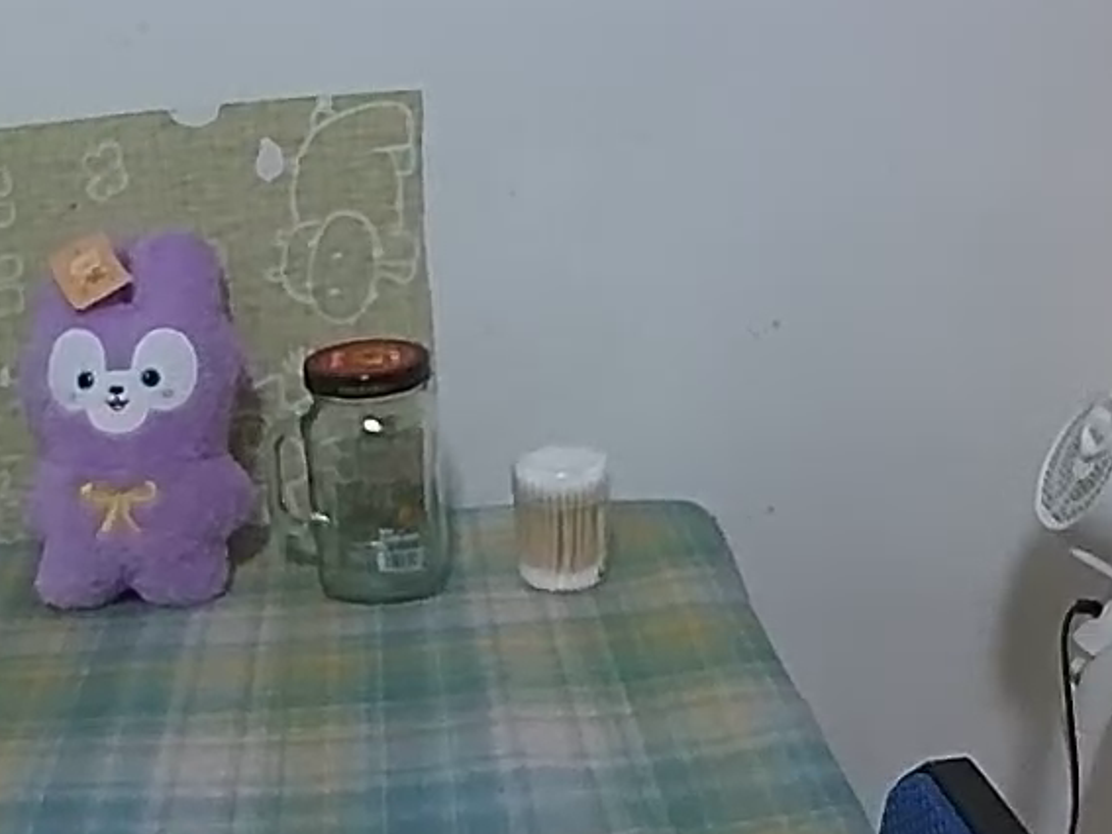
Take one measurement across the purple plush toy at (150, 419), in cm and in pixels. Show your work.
Physical span ≈ 12.2 cm
Opposite edges: (30, 428), (232, 414)
Span in pixels = √((232 − 30)² + (428 − 414)²) = 202 px
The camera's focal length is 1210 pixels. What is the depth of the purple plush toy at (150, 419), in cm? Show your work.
Distance from the camera = focal length × physical span ÷ span in pixels = 1210 × 12.2 ÷ 202 = 73.1 cm
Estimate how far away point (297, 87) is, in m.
0.716
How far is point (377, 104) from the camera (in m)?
0.722
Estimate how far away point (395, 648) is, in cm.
65.6
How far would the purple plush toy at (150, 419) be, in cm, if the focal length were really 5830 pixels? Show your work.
Distance from the camera = focal length × physical span ÷ span in pixels = 5830 × 12.2 ÷ 202 = 352.1 cm
